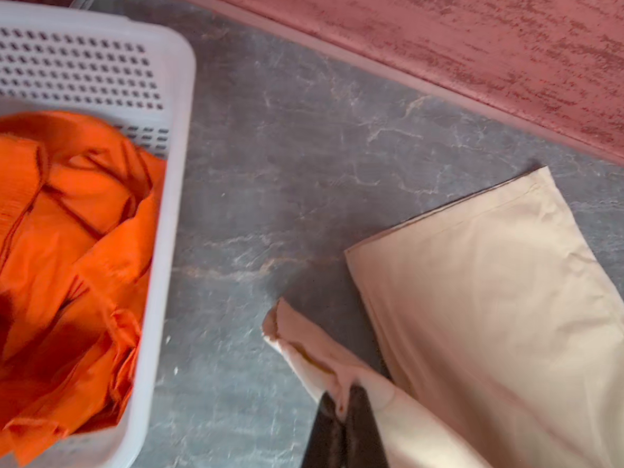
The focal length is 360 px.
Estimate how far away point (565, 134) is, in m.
0.510
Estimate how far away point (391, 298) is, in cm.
40.3
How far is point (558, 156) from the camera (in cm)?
49.9
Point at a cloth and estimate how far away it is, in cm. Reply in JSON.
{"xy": [35, 192], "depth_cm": 32.6}
